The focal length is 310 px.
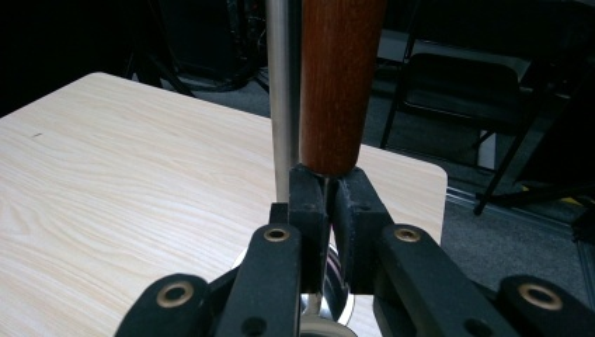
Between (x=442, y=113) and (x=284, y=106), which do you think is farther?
(x=442, y=113)

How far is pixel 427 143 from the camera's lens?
1.495 m

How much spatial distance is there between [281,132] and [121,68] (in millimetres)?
1625

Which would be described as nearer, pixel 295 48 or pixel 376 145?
pixel 295 48

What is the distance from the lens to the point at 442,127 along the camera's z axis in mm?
1594

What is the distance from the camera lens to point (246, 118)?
23.18 inches

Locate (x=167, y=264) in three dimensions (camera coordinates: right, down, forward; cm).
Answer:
(-15.9, 11.9, 37.3)

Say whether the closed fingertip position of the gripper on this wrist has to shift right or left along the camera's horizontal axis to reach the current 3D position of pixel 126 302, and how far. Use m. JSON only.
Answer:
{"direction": "left", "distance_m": 0.200}

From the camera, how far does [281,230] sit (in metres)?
0.073

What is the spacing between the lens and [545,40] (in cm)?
90.0

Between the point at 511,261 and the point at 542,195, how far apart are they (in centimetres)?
28.7

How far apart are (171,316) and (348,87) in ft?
0.208

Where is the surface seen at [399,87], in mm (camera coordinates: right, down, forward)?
(372, -292, 1107)

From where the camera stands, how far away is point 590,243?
3.652ft

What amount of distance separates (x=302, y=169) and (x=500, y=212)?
4.589 ft

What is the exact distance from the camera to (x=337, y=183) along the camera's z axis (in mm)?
94

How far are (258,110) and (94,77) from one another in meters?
1.059

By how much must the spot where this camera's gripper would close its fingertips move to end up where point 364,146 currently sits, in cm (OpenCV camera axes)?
(10.8, -4.4, 42.1)

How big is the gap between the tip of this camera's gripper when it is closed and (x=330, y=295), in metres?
0.271

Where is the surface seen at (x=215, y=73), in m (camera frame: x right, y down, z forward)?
(-0.486, -0.562, 1.814)

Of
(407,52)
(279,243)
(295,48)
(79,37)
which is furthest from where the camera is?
(79,37)

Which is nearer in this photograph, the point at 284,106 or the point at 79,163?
the point at 284,106

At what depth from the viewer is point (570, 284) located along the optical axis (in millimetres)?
1014

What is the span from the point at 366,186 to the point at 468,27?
1087 mm

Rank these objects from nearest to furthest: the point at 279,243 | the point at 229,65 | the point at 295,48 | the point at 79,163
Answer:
the point at 279,243 < the point at 295,48 < the point at 79,163 < the point at 229,65

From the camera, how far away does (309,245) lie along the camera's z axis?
0.254ft

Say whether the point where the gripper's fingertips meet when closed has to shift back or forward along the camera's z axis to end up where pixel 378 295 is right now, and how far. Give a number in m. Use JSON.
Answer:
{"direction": "back", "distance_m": 0.036}
